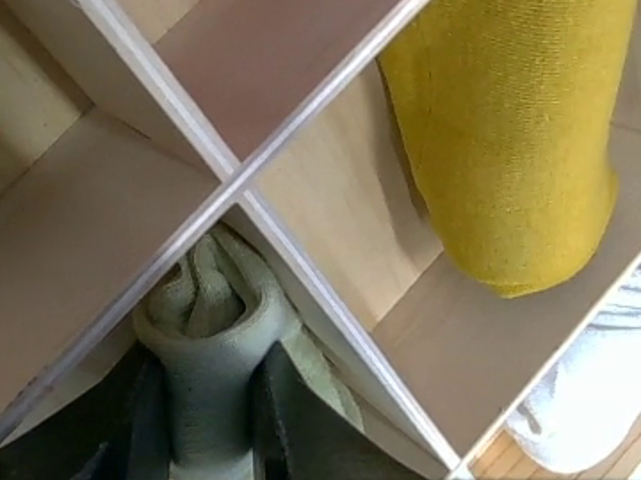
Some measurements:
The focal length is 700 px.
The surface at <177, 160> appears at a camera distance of 0.10 metres.
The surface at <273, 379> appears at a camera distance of 0.11 metres.
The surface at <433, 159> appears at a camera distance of 0.16 metres.
